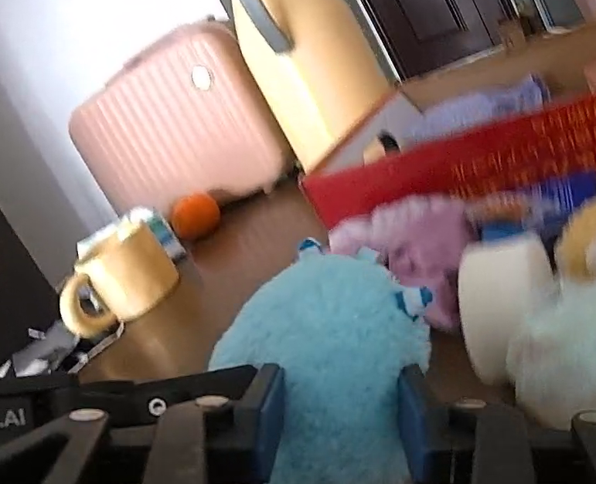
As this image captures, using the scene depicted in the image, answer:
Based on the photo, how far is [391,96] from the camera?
1.915ft

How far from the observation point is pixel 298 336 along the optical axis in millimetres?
152

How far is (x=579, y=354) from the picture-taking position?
0.560ft

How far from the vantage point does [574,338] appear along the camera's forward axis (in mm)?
175

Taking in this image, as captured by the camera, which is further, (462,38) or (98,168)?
(462,38)

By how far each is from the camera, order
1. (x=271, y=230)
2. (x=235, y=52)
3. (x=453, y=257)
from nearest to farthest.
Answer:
(x=453, y=257) < (x=271, y=230) < (x=235, y=52)

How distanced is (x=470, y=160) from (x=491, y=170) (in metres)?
0.015

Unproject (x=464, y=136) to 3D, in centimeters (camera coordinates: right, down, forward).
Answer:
(10.6, -6.8, 35.3)

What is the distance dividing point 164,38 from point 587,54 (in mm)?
563

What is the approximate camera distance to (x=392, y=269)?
305 mm

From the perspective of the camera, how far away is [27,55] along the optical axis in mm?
3388

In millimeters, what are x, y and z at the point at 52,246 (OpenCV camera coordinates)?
(-1912, 37, 4205)

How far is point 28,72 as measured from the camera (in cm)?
345.9

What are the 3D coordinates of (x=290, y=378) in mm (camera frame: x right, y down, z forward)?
(-2, 35, 146)

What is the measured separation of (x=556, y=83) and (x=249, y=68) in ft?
1.158

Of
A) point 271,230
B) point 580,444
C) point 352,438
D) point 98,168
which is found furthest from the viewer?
point 98,168

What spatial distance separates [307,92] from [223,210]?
255 millimetres

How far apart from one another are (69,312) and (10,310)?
0.490 ft

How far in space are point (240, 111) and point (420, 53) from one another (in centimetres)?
444.4

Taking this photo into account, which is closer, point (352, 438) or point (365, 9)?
point (352, 438)

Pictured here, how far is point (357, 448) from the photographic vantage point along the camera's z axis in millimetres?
138

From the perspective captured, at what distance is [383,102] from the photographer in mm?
569

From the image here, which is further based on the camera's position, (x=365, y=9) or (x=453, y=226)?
(x=365, y=9)
